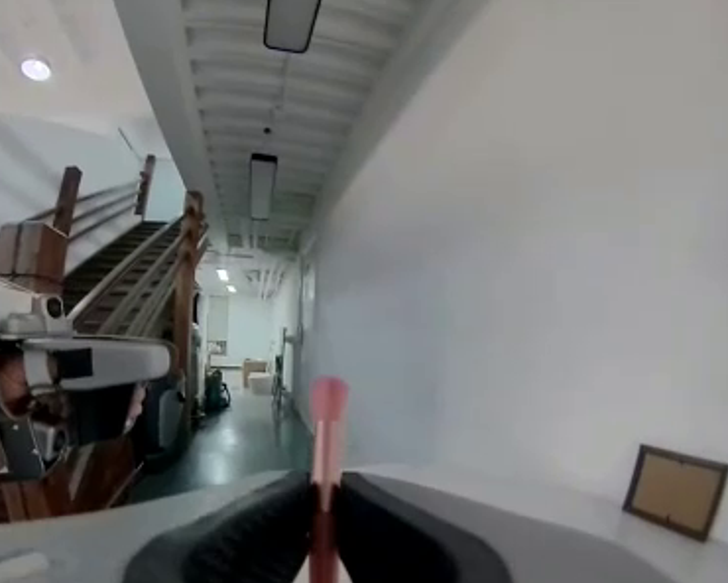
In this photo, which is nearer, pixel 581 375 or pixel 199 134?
pixel 581 375

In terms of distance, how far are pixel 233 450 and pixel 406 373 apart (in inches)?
79.42

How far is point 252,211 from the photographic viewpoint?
329.3 centimetres

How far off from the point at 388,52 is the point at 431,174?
3.709 feet

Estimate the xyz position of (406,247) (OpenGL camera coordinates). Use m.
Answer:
(0.190, 0.199, -1.333)

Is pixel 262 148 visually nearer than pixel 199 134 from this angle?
No

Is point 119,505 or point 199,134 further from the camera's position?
point 199,134

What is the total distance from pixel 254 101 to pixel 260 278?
2.667m

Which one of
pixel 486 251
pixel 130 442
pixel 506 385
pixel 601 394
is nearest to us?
pixel 601 394

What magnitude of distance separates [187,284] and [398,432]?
250.5 centimetres

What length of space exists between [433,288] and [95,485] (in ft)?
5.846

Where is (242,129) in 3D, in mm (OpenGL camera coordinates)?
(-1010, 1439, -2313)

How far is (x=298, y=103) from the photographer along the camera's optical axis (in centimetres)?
207.7

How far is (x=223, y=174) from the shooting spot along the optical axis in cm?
299.5

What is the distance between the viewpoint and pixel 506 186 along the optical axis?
0.785 meters

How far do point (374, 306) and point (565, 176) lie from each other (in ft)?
3.751

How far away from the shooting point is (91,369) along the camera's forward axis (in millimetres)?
145

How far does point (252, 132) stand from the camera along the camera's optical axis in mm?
2377

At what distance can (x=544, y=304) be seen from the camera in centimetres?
64.3

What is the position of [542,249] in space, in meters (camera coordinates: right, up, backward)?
(0.422, 0.106, -0.664)

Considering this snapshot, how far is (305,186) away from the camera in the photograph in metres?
3.391

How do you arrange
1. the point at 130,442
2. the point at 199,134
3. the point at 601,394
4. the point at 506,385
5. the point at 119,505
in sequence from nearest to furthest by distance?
1. the point at 601,394
2. the point at 506,385
3. the point at 119,505
4. the point at 130,442
5. the point at 199,134

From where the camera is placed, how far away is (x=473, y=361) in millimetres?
843
